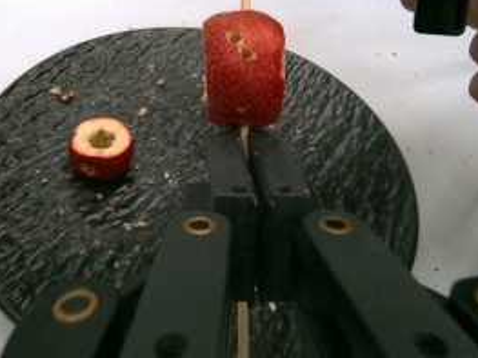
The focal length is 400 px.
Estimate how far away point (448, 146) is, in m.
0.245
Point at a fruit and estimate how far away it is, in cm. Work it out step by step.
Location: (242, 66)
Edge pixels: (243, 9), (243, 124)
Apparent size = 124 - 9 = 115 px
Physical size ≈ 2.5 cm
Depth = focal length × physical size / apparent size = 400 × 2.5 / 115 = 8.7 cm
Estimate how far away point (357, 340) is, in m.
0.051
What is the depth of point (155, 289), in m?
0.056
